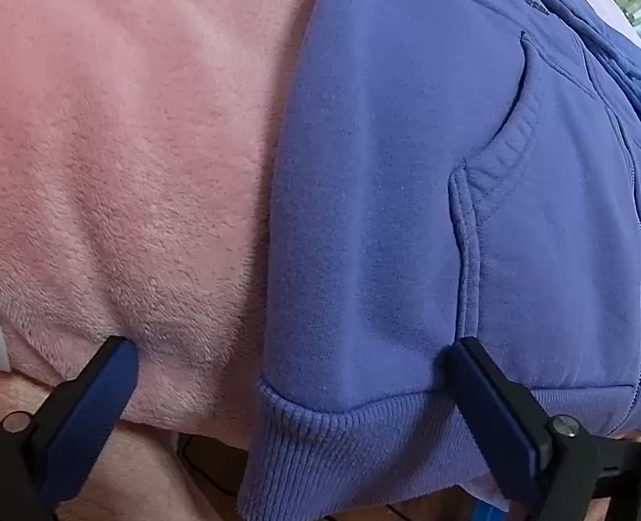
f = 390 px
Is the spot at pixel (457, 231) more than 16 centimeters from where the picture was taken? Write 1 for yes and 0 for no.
0

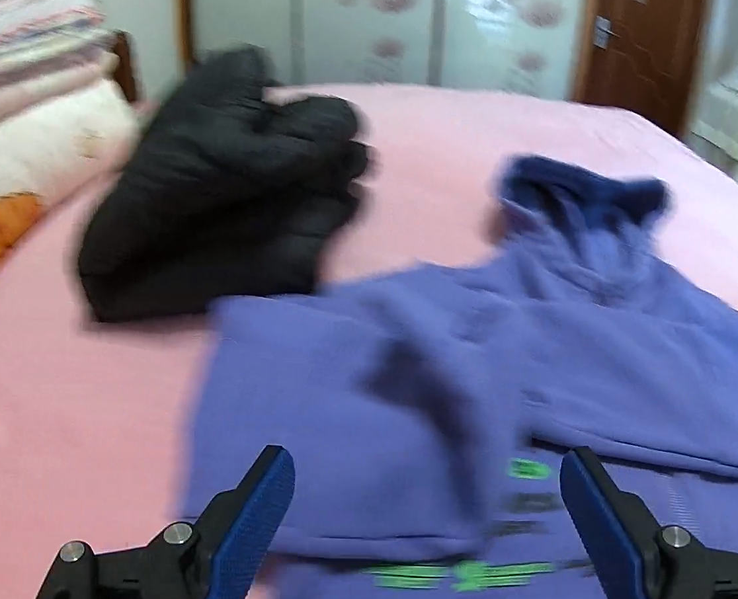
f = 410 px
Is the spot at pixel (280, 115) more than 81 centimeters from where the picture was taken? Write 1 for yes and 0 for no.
0

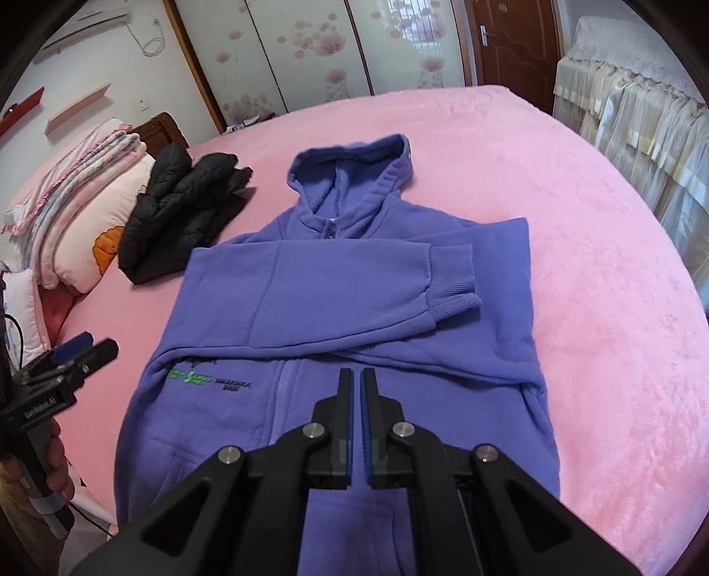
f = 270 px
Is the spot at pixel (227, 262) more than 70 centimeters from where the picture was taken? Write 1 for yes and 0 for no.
0

